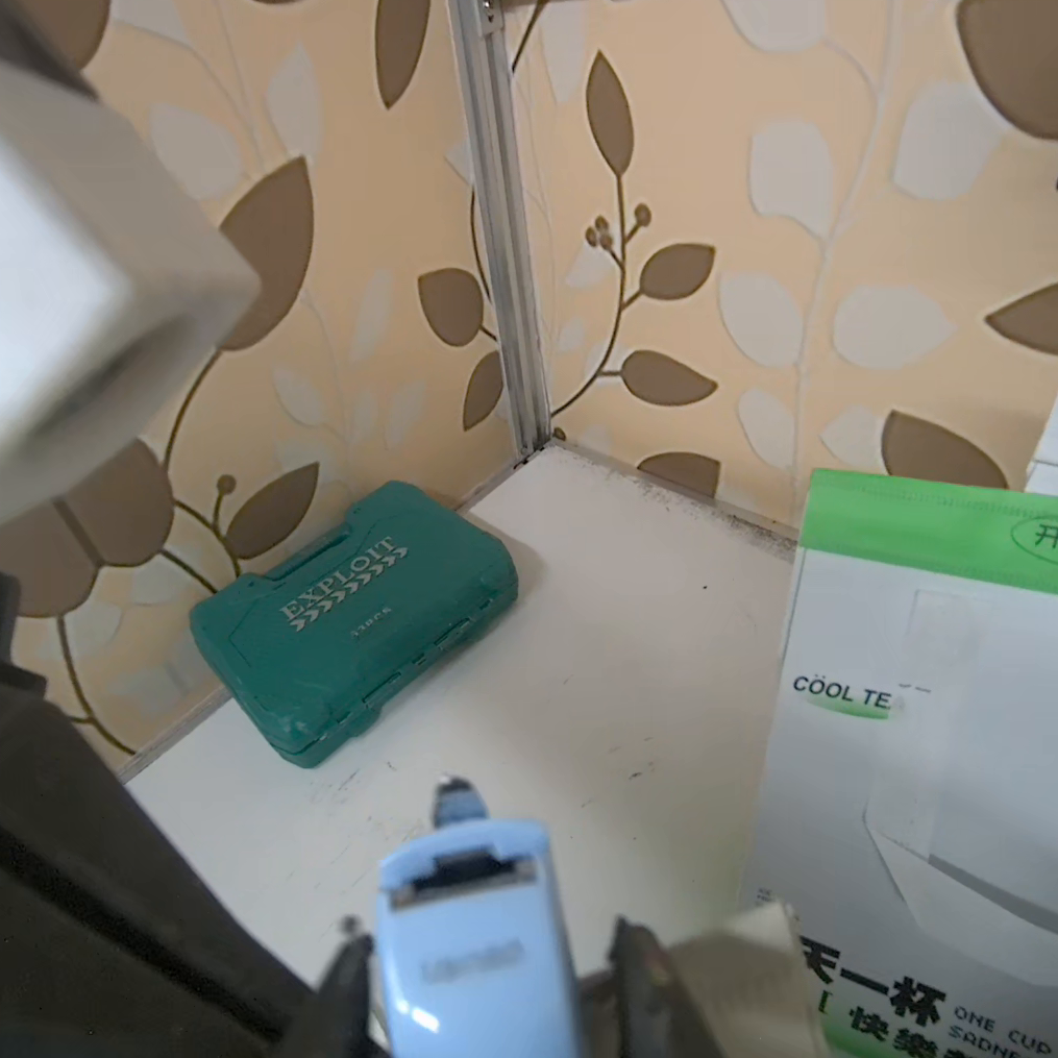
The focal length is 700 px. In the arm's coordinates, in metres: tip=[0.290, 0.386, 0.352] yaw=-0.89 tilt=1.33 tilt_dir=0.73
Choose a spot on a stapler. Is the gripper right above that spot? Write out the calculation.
Stapler: at (485, 1007)
Spot straight below the gripper: (489, 979)
Offset right in the image ≈ 0.001 m
Offset up in the image ≈ -0.007 m
Image right, in the arm's axes = (cos(yaw), sin(yaw)) = (cos(-0.89), sin(-0.89)) = (0.629, -0.777)
Image up, in the arm's axes = (-sin(yaw), cos(yaw)) = (0.777, 0.629)
Move = offset right × image right + offset up × image up = 0.001 × (0.629, -0.777) + (-0.007) × (0.777, 0.629) = (-0.005, -0.005) m
Target = tip + move = (0.290, 0.386) + (-0.005, -0.005) = (0.285, 0.381) m
Distance to move = √((-0.005)² + (-0.005)²) = 0.007 m
Lined up (within 0.02 m)? 0.007 < 0.02, so yes
